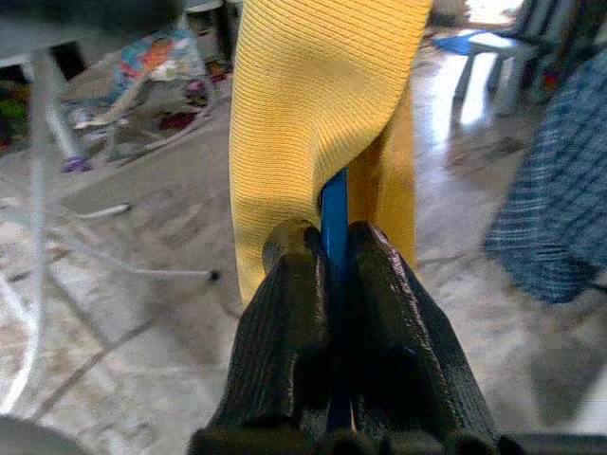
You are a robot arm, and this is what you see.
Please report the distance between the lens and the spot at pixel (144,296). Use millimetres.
about 987 millimetres

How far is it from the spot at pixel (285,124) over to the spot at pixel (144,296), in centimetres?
about 100.1 centimetres

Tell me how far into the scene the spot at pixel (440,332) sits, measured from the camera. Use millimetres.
about 63 millimetres

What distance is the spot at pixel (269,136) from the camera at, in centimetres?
about 10.0 centimetres

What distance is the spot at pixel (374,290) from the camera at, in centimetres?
about 6.7 centimetres

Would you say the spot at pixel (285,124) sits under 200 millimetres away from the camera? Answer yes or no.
yes

